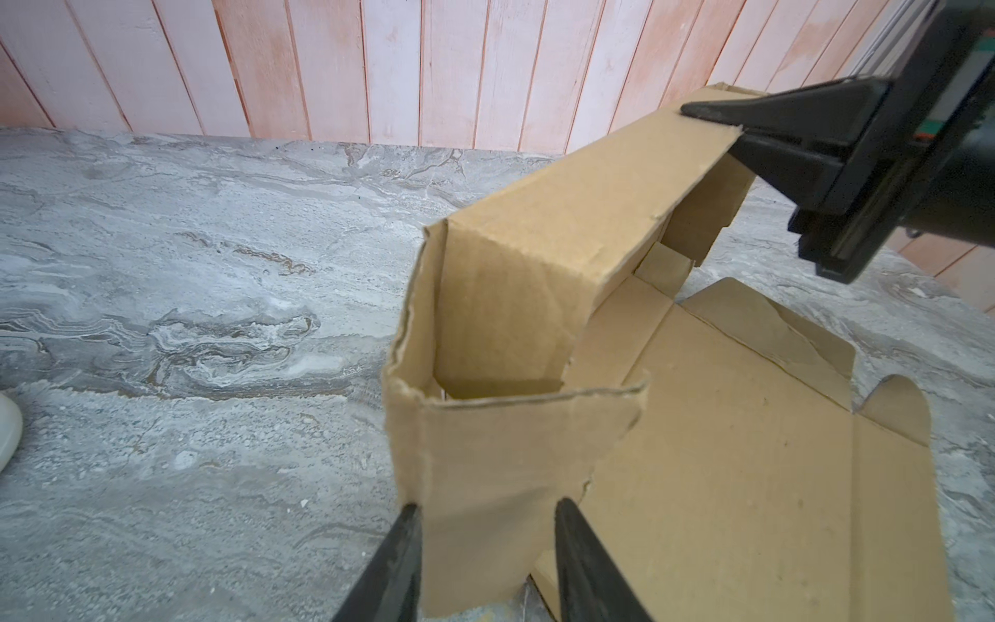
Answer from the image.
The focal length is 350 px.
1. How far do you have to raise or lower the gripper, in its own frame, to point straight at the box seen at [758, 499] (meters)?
The gripper's vertical error to the box seen at [758, 499], expressed in its own frame, is 0.108m down.
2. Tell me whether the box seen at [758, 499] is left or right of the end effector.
To reach the box, the hand has to go right.
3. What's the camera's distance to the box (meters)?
From the viewpoint of this photo, the box is 0.223m away.
